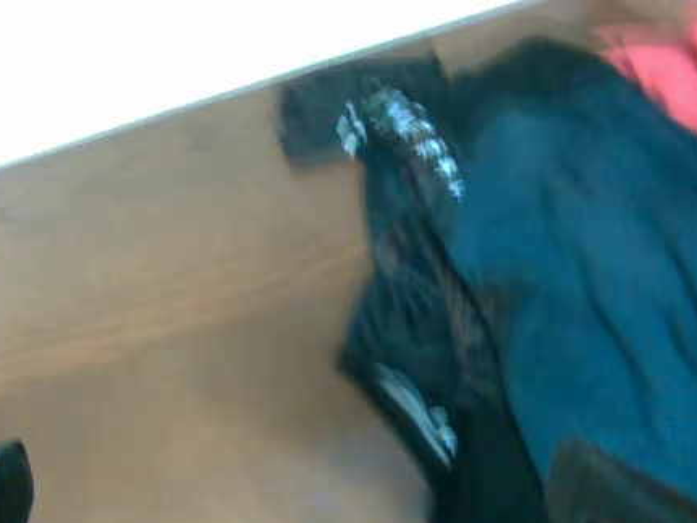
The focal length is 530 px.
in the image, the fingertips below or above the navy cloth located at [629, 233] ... Below.
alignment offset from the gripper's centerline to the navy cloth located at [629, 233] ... 0.254 m to the right; 0.052 m down.
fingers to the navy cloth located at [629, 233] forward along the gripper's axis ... 0.298 m.
